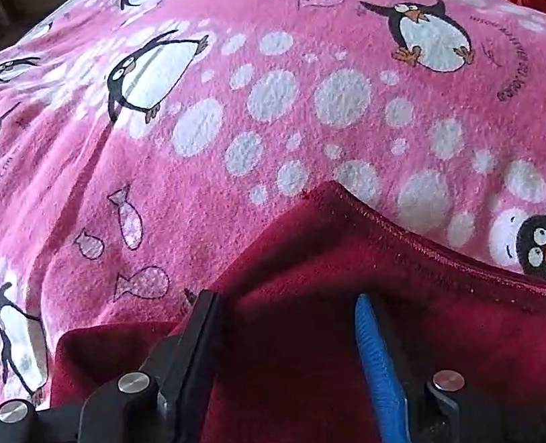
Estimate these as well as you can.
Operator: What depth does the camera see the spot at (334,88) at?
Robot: I'd estimate 5.4 inches.
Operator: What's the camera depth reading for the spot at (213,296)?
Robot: Depth: 4.2 inches.
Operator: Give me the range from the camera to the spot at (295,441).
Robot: The depth is 3.9 inches.
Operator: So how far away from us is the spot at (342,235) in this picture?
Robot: Close to 4.6 inches.
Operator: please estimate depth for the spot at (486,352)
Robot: It's 4.0 inches away.
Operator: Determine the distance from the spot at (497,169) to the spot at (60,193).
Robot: It comes to 6.6 inches.
